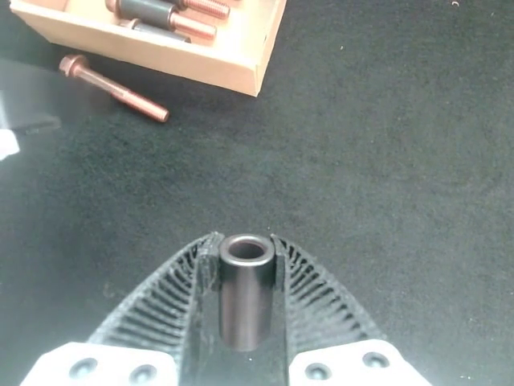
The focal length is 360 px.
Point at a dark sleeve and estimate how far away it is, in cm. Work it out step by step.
Pixel: (245, 298)
Endpoints: (247, 234), (247, 351)
Span in pixels = 351 − 234 = 117 px
Physical span ≈ 4.3 cm
Depth = focal length × physical span ÷ span in pixels = 360 × 4.3 ÷ 117 = 13.2 cm
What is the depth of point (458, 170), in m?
0.241
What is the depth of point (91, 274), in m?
0.231
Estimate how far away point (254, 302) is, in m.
0.123
